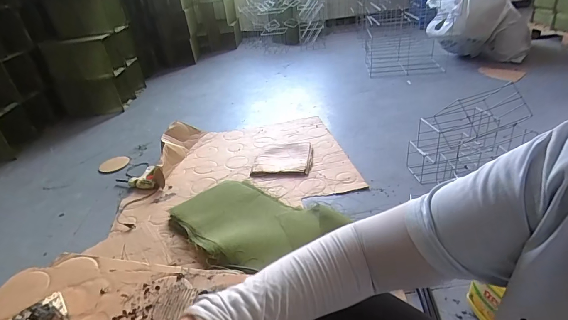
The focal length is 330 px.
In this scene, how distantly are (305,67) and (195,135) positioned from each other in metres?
1.27

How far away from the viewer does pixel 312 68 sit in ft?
8.88

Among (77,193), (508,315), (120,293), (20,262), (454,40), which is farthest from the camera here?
(454,40)

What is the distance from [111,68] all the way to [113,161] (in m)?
0.90

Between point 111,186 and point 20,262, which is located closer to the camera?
point 20,262

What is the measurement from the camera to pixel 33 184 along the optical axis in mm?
1715

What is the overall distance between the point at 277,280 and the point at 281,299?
19 millimetres

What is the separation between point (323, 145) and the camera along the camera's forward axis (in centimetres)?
170.1

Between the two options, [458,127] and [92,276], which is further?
[458,127]

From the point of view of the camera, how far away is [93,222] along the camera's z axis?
1.39 meters

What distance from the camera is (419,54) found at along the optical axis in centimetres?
264.0

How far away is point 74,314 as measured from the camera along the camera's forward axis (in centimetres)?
61.8

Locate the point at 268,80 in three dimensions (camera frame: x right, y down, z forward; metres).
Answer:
(-0.135, -0.669, 2.749)

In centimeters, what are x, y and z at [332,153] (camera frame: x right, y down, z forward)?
(24.5, -3.2, 163.1)

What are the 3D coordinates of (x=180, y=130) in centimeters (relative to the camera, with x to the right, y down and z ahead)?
(-58.1, -16.5, 183.2)

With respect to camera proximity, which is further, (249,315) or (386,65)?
(386,65)

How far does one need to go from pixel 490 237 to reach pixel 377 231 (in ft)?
0.39

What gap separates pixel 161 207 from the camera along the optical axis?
1.41 m

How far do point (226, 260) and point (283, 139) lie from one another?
89.2cm

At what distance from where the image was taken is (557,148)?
0.788 feet

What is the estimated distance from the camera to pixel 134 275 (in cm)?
68.5

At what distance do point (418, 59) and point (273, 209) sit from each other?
2013 mm

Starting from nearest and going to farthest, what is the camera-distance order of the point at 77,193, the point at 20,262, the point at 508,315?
the point at 508,315
the point at 20,262
the point at 77,193
